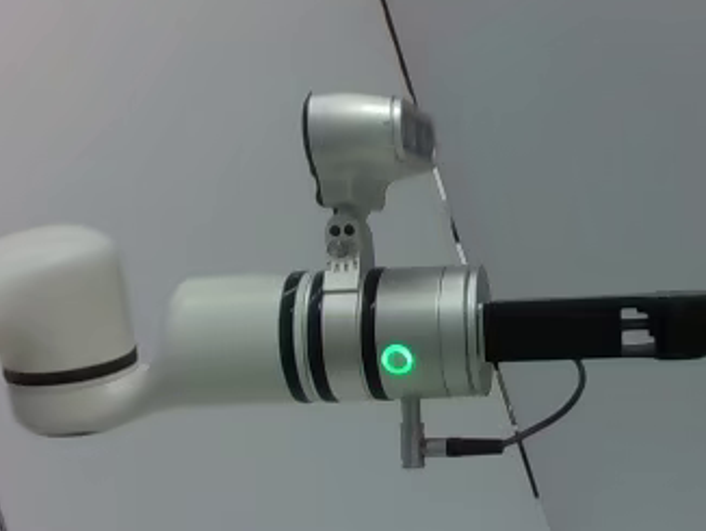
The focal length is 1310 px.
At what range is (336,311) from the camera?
575 millimetres

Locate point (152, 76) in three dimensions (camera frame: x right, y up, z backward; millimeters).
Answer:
(-148, 140, -1014)

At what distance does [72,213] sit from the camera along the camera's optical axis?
3.201ft

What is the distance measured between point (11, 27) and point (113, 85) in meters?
0.078

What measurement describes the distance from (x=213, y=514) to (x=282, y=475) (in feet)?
0.196

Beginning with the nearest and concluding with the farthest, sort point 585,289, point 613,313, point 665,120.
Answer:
1. point 613,313
2. point 665,120
3. point 585,289

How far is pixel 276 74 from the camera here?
1.049 metres

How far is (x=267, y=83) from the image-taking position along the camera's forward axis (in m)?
1.045

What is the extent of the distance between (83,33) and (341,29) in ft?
0.661

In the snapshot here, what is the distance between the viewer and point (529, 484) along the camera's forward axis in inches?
42.04

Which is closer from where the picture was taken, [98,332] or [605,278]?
[98,332]

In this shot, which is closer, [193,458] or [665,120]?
[665,120]

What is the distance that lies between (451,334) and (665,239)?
1.075ft

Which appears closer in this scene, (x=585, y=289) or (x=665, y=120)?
(x=665, y=120)

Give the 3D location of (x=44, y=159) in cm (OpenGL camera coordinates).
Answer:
(-21.9, 7.5, -97.5)

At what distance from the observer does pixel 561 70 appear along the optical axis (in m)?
0.900

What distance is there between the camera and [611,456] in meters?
0.959

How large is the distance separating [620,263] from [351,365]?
36.9cm

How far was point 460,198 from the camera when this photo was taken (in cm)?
105.8

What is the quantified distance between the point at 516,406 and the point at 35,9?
47.2 cm

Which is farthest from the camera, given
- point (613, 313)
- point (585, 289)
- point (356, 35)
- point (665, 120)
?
point (356, 35)

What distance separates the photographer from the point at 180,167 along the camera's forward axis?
39.76 inches

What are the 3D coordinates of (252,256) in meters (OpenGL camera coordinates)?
(-0.077, 0.006, -1.018)
